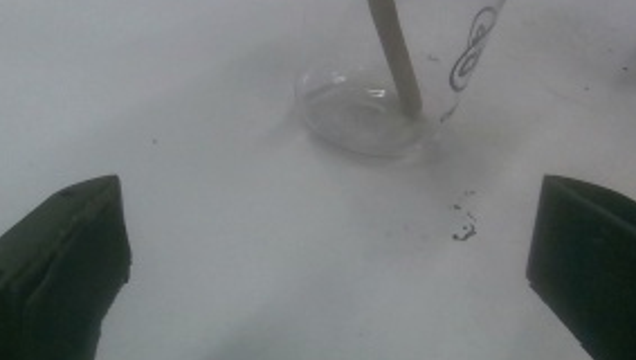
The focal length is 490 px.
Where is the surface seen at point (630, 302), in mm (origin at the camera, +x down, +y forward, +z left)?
(18, 76, -46)

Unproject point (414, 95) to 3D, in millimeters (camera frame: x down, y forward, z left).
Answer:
(-32, 186, -36)

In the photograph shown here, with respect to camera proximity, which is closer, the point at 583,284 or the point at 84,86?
the point at 583,284

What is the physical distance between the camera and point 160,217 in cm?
17.5

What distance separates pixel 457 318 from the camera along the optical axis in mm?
168

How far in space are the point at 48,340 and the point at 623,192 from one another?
241 millimetres

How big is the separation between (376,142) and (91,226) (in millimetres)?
147

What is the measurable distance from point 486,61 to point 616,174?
0.318 feet

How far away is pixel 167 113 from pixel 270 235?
80 mm

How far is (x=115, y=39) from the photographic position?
249 mm

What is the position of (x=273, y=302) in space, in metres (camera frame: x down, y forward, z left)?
(0.040, 0.160, 0.015)

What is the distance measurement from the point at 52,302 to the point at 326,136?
158mm

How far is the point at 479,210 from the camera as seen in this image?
20.7cm

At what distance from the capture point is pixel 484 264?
18.7 centimetres

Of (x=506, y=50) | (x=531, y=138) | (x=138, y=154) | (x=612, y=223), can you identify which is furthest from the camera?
(x=506, y=50)

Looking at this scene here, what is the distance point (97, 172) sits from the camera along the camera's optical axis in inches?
7.25

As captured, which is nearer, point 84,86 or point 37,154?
point 37,154

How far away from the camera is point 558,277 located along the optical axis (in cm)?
9.0

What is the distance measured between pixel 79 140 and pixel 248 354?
0.114 metres

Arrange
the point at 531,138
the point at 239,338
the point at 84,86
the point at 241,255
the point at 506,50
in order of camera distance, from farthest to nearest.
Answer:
the point at 506,50
the point at 531,138
the point at 84,86
the point at 241,255
the point at 239,338

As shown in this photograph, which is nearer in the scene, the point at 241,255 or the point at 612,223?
the point at 612,223

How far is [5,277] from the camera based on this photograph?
0.058m

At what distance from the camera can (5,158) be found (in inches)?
7.11
